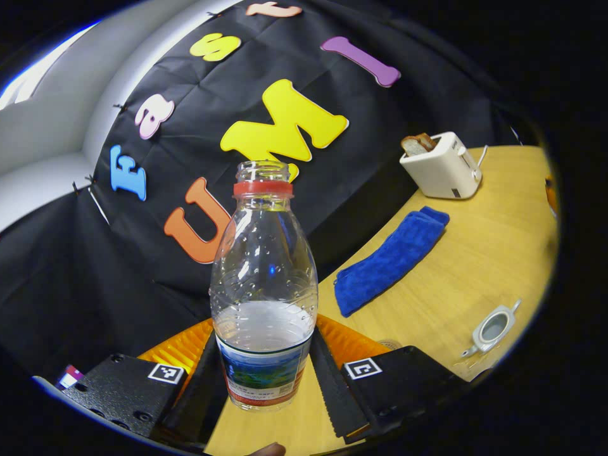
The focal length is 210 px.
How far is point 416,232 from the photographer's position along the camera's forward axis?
1.476 ft

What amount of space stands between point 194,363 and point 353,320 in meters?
0.415

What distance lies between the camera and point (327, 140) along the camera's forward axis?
1.781 ft

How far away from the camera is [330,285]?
611 millimetres

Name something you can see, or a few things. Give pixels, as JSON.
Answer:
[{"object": "water bottle", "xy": [263, 285]}]

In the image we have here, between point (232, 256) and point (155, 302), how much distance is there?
32.55 inches

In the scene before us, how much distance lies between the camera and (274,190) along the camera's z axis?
0.296 ft

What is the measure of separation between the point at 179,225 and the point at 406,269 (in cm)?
74.2

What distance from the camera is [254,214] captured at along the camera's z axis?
0.091 meters

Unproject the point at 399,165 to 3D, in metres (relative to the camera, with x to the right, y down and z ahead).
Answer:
(0.311, -0.219, 0.561)

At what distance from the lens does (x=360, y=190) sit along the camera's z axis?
577 millimetres

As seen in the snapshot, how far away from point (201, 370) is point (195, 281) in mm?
732

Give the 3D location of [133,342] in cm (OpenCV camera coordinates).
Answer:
(-60.9, 50.5, 42.7)

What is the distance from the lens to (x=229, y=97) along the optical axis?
0.513m

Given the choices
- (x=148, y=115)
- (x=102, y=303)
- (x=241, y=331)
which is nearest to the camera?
(x=241, y=331)

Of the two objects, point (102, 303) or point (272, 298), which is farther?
point (102, 303)

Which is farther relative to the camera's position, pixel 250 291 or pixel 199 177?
pixel 199 177

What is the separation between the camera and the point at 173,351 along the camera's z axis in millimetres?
68
